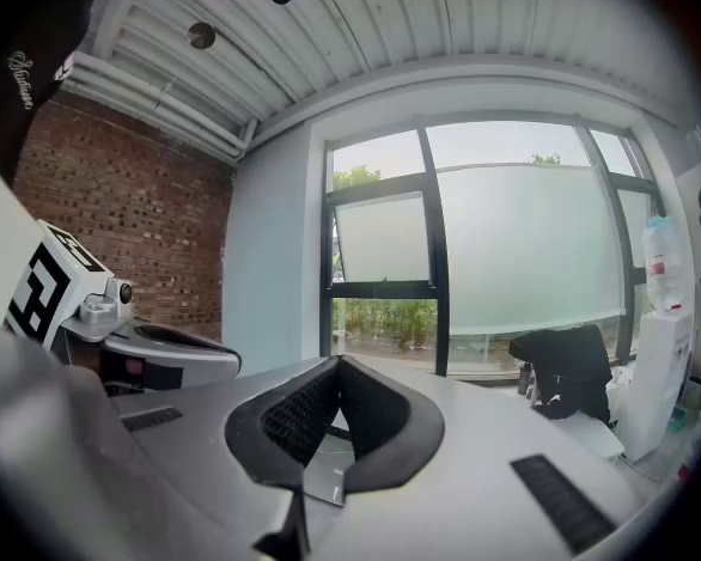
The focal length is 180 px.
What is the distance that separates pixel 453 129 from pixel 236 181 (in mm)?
2211

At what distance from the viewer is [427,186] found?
1.180 meters

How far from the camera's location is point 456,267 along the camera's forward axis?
113.5 cm

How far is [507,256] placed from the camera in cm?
100.2

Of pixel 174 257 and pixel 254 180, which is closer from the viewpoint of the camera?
pixel 174 257

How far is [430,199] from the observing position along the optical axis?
117.1 centimetres

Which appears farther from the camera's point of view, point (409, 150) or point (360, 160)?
point (360, 160)

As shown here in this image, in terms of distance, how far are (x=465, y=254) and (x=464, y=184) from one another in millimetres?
524

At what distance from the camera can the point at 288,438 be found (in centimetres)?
6.5

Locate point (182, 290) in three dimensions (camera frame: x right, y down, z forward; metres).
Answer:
(-1.480, 0.097, 1.240)

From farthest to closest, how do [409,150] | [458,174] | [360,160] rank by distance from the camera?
[360,160]
[409,150]
[458,174]

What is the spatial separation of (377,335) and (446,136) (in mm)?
1721

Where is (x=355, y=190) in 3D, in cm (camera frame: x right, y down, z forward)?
(4.9, -75.0, 141.4)

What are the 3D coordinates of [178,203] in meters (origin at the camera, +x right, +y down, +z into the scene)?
(-1.505, -0.667, 1.136)

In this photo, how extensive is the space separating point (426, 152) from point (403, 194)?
390mm

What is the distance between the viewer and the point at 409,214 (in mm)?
1313

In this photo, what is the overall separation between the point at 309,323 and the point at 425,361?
2.939ft

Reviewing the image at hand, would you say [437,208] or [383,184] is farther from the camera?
[383,184]

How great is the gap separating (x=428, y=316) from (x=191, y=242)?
2.089 meters

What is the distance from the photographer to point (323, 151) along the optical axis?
147.5 cm

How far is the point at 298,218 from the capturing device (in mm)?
1259

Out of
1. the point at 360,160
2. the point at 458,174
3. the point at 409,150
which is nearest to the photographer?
the point at 458,174

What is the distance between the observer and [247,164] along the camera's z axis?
5.196 ft
